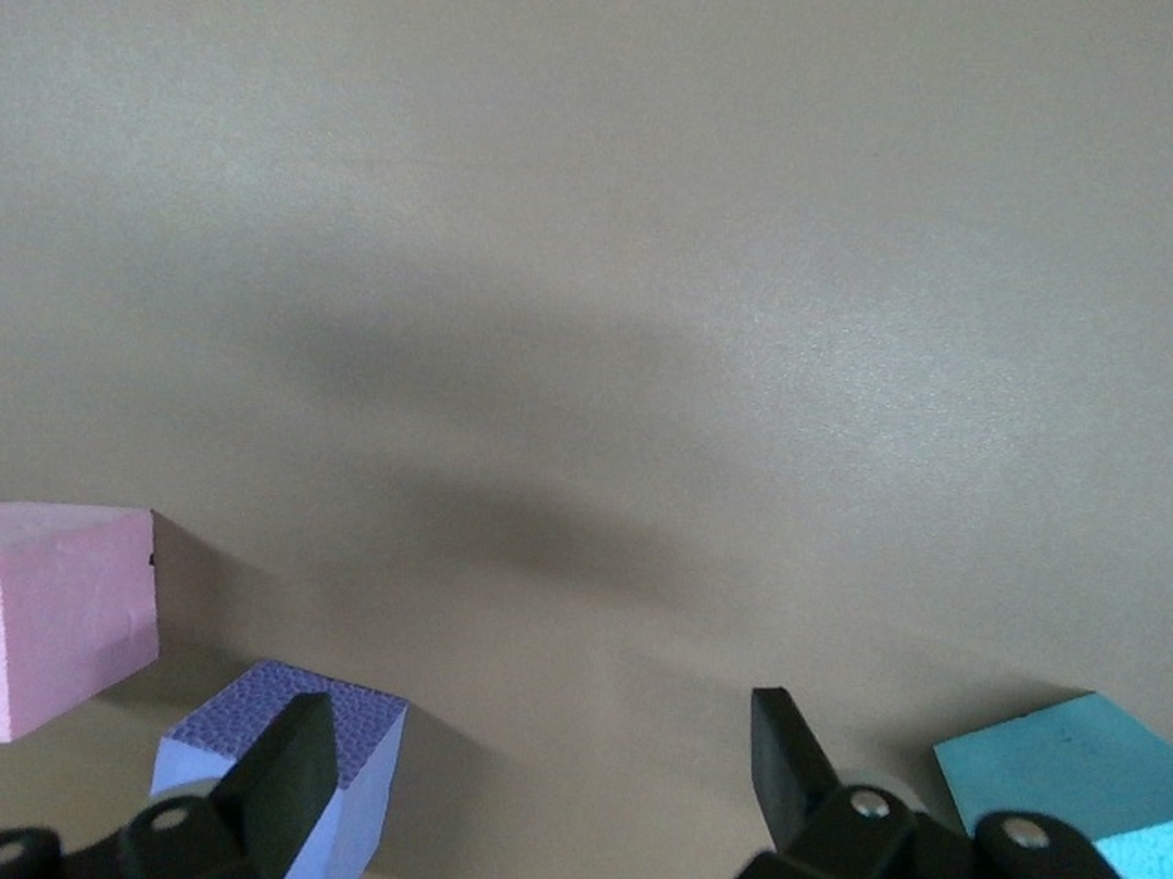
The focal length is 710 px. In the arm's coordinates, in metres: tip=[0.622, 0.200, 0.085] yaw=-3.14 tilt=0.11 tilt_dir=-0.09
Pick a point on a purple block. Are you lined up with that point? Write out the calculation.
Purple block: at (79, 627)
Going straight down, the gripper lands at: (584, 582)
Gap right in the picture ≈ -0.166 m
Gap up in the picture ≈ -0.007 m
Picture right, in the arm's axes = (cos(yaw), sin(yaw)) = (cos(-3.14), sin(-3.14)) = (-1.000, -0.002)
Picture up, in the arm's axes = (-sin(yaw), cos(yaw)) = (0.002, -1.000)
Move = gap right * picture right + gap up * picture up = -0.166 * (-1.000, -0.002) + (-0.007) * (0.002, -1.000) = (0.166, 0.007) m
New position = tip + move = (0.622, 0.200) + (0.166, 0.007) = (0.788, 0.207) m
Length of the move = sqrt(0.166^2 + 0.007^2) = 0.166 m
Lined up (within 0.02 m)? 0.166 >= 0.02, so no
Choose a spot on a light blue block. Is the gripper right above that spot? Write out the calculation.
Light blue block: at (1076, 760)
Going straight down, the gripper lands at: (584, 582)
Gap right in the picture ≈ 0.155 m
Gap up in the picture ≈ -0.046 m
Picture right, in the arm's axes = (cos(yaw), sin(yaw)) = (cos(-3.14), sin(-3.14)) = (-1.000, -0.002)
Picture up, in the arm's axes = (-sin(yaw), cos(yaw)) = (0.002, -1.000)
Move = gap right * picture right + gap up * picture up = 0.155 * (-1.000, -0.002) + (-0.046) * (0.002, -1.000) = (-0.155, 0.046) m
New position = tip + move = (0.622, 0.200) + (-0.155, 0.046) = (0.467, 0.246) m
Length of the move = sqrt((-0.155)^2 + 0.046^2) = 0.162 m
Lined up (within 0.02 m)? 0.162 >= 0.02, so no
